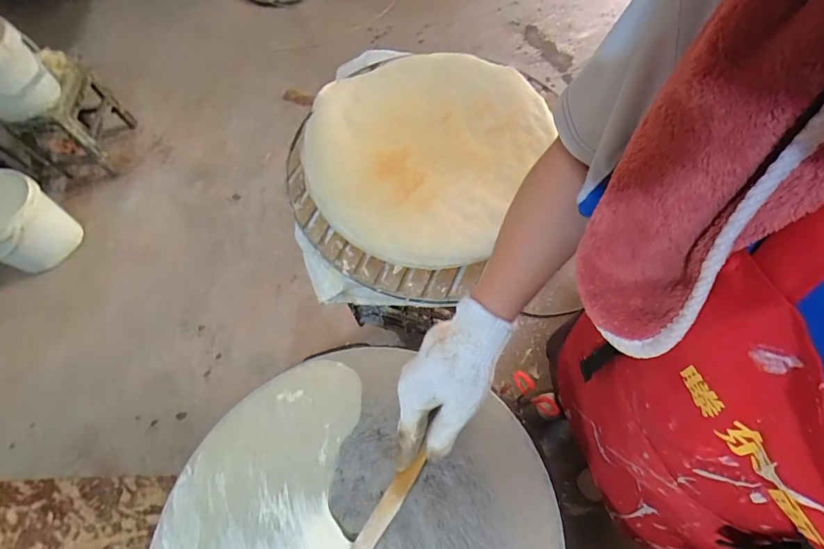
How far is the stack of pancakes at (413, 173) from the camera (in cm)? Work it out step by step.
Opposite edges: (304, 136), (557, 136)
Physical size ≈ 38.0 cm
Apparent size = 557 - 304 = 253 px
Focal length ≈ 430 px
Distance = focal length · physical size / apparent size = 430 · 38.0 / 253 = 64.6 cm
